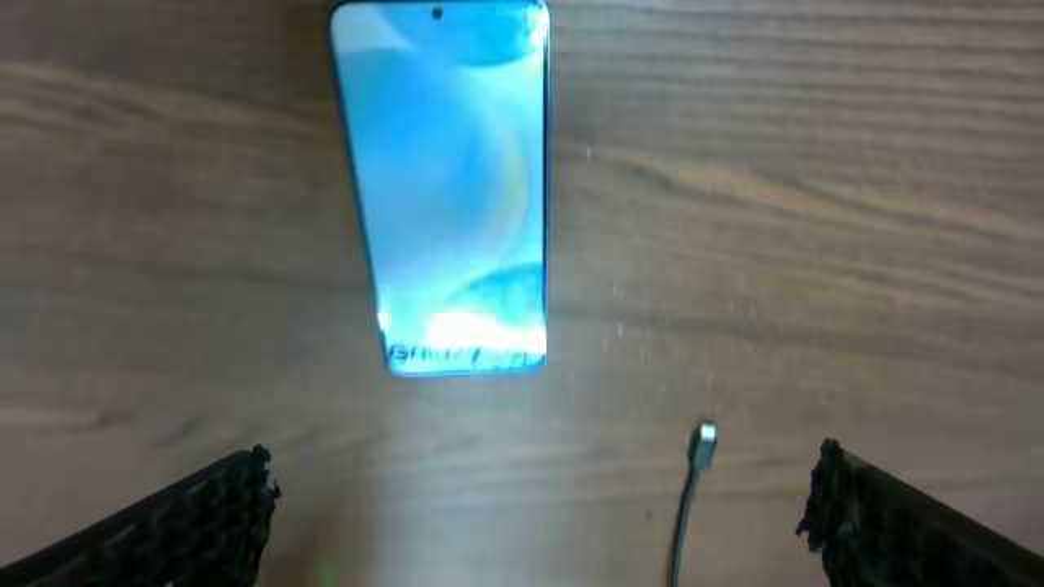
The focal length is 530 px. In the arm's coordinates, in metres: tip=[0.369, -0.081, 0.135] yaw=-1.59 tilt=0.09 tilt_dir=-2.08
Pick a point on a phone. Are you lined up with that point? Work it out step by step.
Phone: pixel (442, 181)
Where the gripper would land: (494, 219)
Gap right in the picture ≈ -0.019 m
Gap up in the picture ≈ 0.016 m
Picture right, in the arm's axes = (cos(yaw), sin(yaw)) = (cos(-1.59), sin(-1.59)) = (-0.019, -1.000)
Picture up, in the arm's axes = (-sin(yaw), cos(yaw)) = (1.000, -0.019)
Move = gap right * picture right + gap up * picture up = -0.019 * (-0.019, -1.000) + 0.016 * (1.000, -0.019) = (0.016, 0.019) m
Target = tip + move = (0.369, -0.081) + (0.016, 0.019) = (0.385, -0.062) m
Distance to move = sqrt(0.016^2 + 0.019^2) = 0.025 m
Lined up (within 0.02 m)? 0.025 >= 0.02, so no
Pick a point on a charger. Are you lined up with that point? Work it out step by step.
Charger: pixel (689, 496)
Where the gripper would land: (494, 219)
Gap right in the picture ≈ 0.114 m
Gap up in the picture ≈ -0.183 m
Picture right, in the arm's axes = (cos(yaw), sin(yaw)) = (cos(-1.59), sin(-1.59)) = (-0.019, -1.000)
Picture up, in the arm's axes = (-sin(yaw), cos(yaw)) = (1.000, -0.019)
Move = gap right * picture right + gap up * picture up = 0.114 * (-0.019, -1.000) + (-0.183) * (1.000, -0.019) = (-0.185, -0.111) m
Target = tip + move = (0.369, -0.081) + (-0.185, -0.111) = (0.184, -0.192) m
Distance to move = sqrt((-0.185)^2 + (-0.111)^2) = 0.216 m
Lined up (within 0.02 m)? 0.216 >= 0.02, so no
